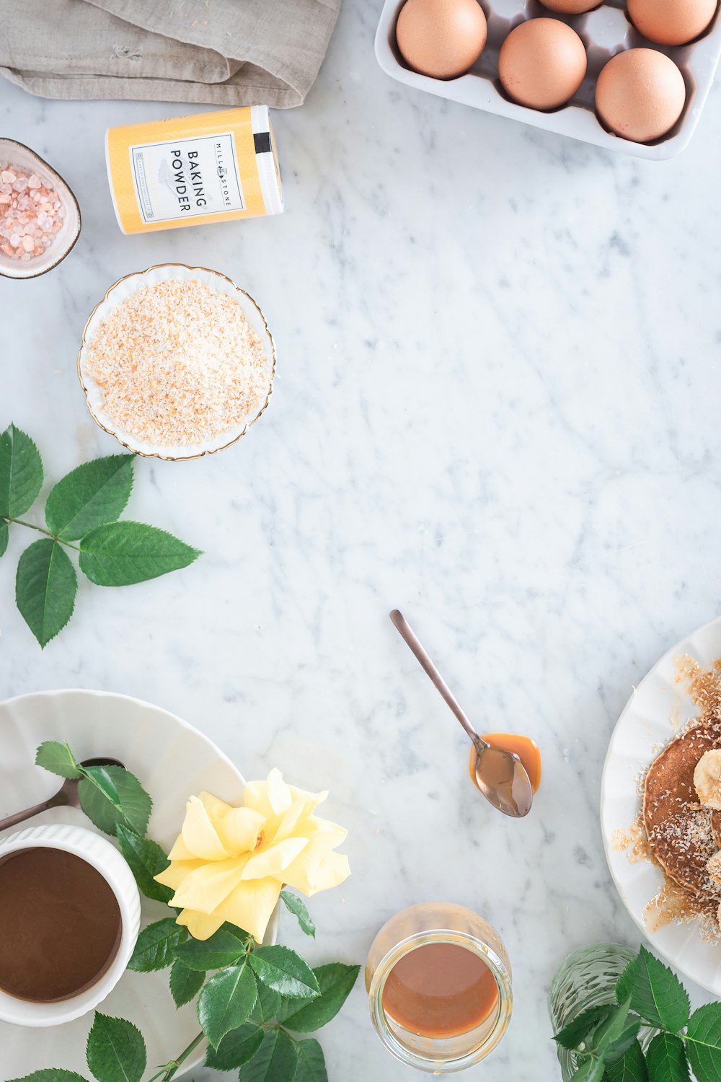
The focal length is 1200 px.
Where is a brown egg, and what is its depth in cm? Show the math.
Location: (640, 94)
Opposite edges: (631, 140), (649, 49)
Span in the image = sqrt((649 - 631)**2 + (140 - 49)**2) = 93 px
Physical span ~ 4.6 cm
Depth = focal length * physical span / span in the image = 1200 * 4.6 / 93 = 59.4 cm
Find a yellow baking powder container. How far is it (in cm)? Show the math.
Location: (194, 170)
Opposite edges: (109, 181), (276, 159)
Span in the image = sqrt((276 - 109)**2 + (181 - 159)**2) = 168 px
Physical span ~ 8.7 cm
Depth = focal length * physical span / span in the image = 1200 * 8.7 / 168 = 62.1 cm
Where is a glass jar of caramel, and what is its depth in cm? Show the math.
Location: (439, 987)
Opposite edges: (428, 902), (450, 1071)
Span in the image = sqrt((450 - 428)**2 + (1071 - 902)**2) = 170 px
Physical span ~ 8.9 cm
Depth = focal length * physical span / span in the image = 1200 * 8.9 / 170 = 62.8 cm
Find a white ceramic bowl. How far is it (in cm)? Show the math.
Location: (117, 300)
Opposite edges: (151, 456), (190, 267)
Span in the image = sqrt((190 - 151)**2 + (456 - 267)**2) = 193 px
Physical span ~ 10.3 cm
Depth = focal length * physical span / span in the image = 1200 * 10.3 / 193 = 64.0 cm
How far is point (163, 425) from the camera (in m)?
0.641
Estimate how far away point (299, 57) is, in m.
0.645
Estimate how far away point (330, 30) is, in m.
0.649
